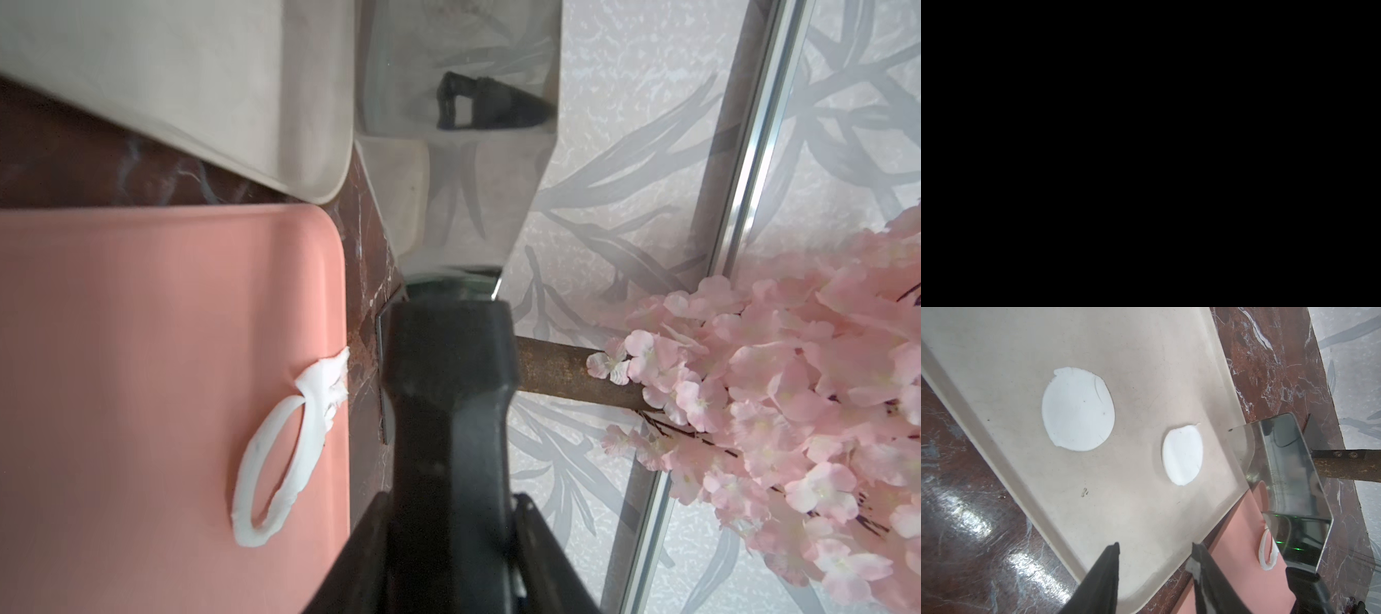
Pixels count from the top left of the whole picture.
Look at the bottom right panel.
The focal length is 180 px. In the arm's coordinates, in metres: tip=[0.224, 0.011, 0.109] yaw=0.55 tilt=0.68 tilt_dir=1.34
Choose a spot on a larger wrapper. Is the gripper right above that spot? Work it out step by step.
Larger wrapper: pixel (1078, 409)
Spot straight below the gripper: (1106, 507)
Error right in the picture: about -0.026 m
Error up in the picture: about 0.086 m
Picture right, in the arm's axes = (cos(yaw), sin(yaw)) = (cos(0.55), sin(0.55)) = (0.853, 0.523)
Picture up, in the arm's axes = (-sin(yaw), cos(yaw)) = (-0.523, 0.853)
Move = error right * picture right + error up * picture up = -0.026 * (0.853, 0.523) + 0.086 * (-0.523, 0.853) = (-0.067, 0.060) m
Goal = tip + move = (0.224, 0.011) + (-0.067, 0.060) = (0.157, 0.071) m
Distance to move = sqrt((-0.067)^2 + 0.060^2) = 0.090 m
Lined up (within 0.02 m)? 0.090 >= 0.02, so no
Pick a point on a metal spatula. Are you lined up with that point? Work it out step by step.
Metal spatula: pixel (1289, 473)
Spot straight below the gripper: (1106, 507)
Error right in the picture: about 0.147 m
Error up in the picture: about 0.031 m
Picture right, in the arm's axes = (cos(yaw), sin(yaw)) = (cos(0.55), sin(0.55)) = (0.853, 0.523)
Picture up, in the arm's axes = (-sin(yaw), cos(yaw)) = (-0.523, 0.853)
Move = error right * picture right + error up * picture up = 0.147 * (0.853, 0.523) + 0.031 * (-0.523, 0.853) = (0.109, 0.103) m
Goal = tip + move = (0.224, 0.011) + (0.109, 0.103) = (0.333, 0.114) m
Distance to move = sqrt(0.109^2 + 0.103^2) = 0.150 m
Lined up (within 0.02 m)? 0.150 >= 0.02, so no
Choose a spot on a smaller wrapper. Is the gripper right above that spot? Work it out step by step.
Smaller wrapper: pixel (1183, 454)
Spot straight below the gripper: (1106, 507)
Error right in the picture: about 0.093 m
Error up in the picture: about 0.046 m
Picture right, in the arm's axes = (cos(yaw), sin(yaw)) = (cos(0.55), sin(0.55)) = (0.853, 0.523)
Picture up, in the arm's axes = (-sin(yaw), cos(yaw)) = (-0.523, 0.853)
Move = error right * picture right + error up * picture up = 0.093 * (0.853, 0.523) + 0.046 * (-0.523, 0.853) = (0.055, 0.088) m
Goal = tip + move = (0.224, 0.011) + (0.055, 0.088) = (0.279, 0.099) m
Distance to move = sqrt(0.055^2 + 0.088^2) = 0.104 m
Lined up (within 0.02 m)? 0.104 >= 0.02, so no
